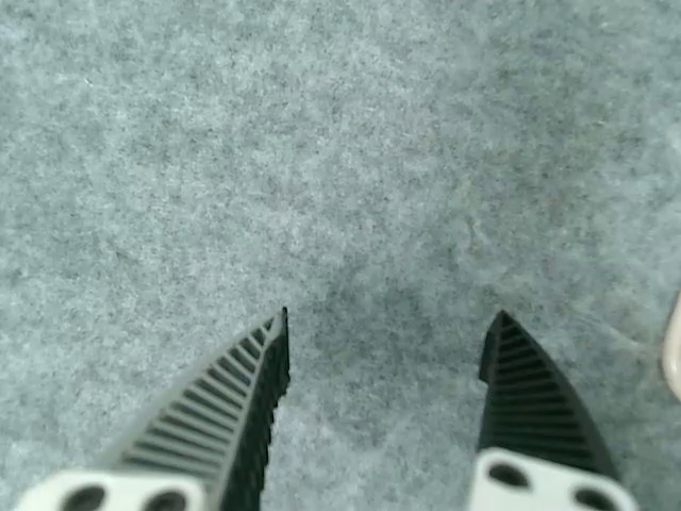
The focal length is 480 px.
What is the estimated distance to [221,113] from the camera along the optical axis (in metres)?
0.151

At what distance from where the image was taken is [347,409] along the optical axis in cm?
14.8

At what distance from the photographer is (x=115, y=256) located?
5.90 inches

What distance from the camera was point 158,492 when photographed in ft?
0.230

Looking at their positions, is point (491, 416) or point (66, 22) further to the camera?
point (66, 22)

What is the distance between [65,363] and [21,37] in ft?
0.340

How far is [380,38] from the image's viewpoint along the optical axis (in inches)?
5.94

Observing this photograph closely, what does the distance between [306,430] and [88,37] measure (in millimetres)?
140

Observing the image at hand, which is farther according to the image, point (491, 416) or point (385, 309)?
point (385, 309)

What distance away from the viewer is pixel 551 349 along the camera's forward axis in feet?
0.488

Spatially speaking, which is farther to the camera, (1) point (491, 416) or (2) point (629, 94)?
(2) point (629, 94)

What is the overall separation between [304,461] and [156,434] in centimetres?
7.4

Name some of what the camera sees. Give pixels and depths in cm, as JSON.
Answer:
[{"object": "counter", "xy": [320, 128], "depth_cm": 15.0}]

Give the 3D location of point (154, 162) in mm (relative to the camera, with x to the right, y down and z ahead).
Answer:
(-57, -30, 150)

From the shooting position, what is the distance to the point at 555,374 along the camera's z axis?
98mm

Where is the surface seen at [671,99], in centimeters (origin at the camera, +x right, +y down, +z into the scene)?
(10.4, -5.0, 15.0)

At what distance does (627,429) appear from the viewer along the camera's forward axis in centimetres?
14.7

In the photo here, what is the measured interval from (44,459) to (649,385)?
18.8 cm
